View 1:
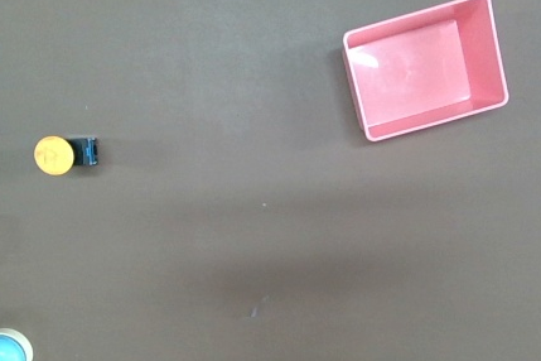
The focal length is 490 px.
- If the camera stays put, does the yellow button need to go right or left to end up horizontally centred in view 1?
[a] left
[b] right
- [b] right
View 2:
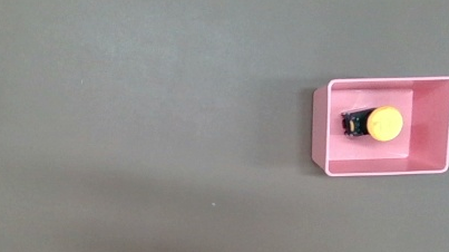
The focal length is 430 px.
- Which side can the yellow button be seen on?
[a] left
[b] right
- [b] right
